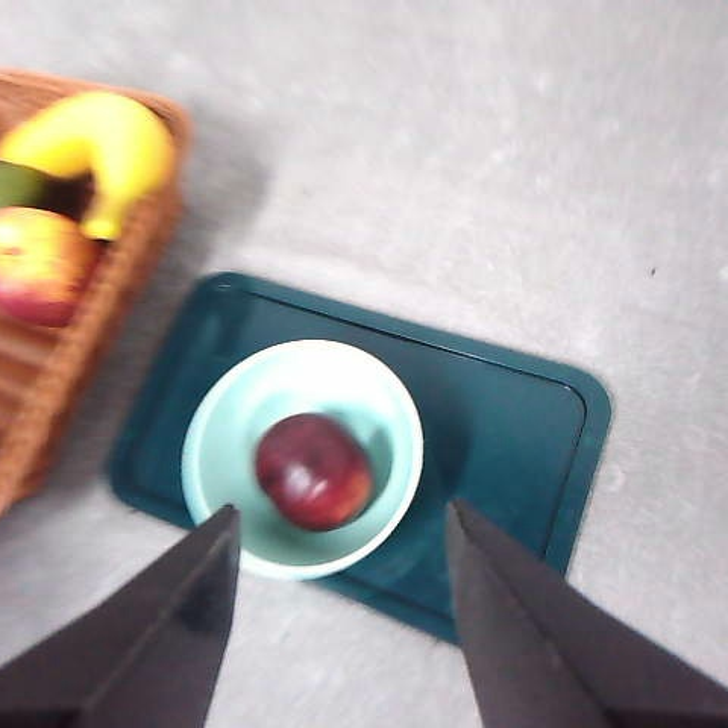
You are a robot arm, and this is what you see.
the plum at column 314, row 472 lateral side = Left.
TCP to the plum at column 314, row 472 along tool axis = 7 inches.
